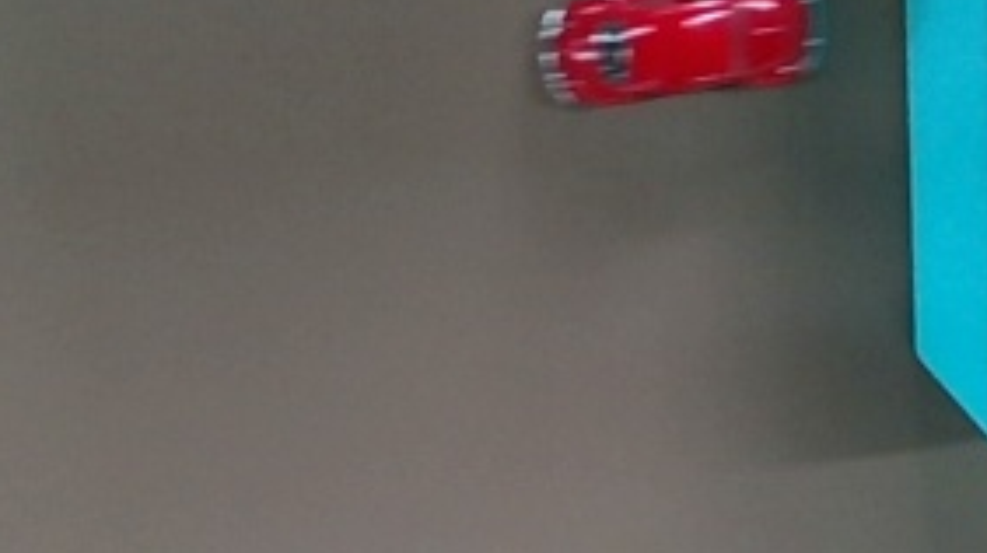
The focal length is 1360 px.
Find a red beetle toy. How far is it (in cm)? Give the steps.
Location: (754, 26)
Edges: (542, 54), (823, 20)
Apparent size = √((823 − 542)² + (54 − 20)²) = 283 px
Physical size ≈ 11.7 cm
Depth = focal length × physical size ÷ apparent size = 1360 × 11.7 ÷ 283 = 56.2 cm
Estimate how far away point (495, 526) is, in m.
0.625
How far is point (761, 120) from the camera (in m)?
0.583
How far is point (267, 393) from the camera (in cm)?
60.5
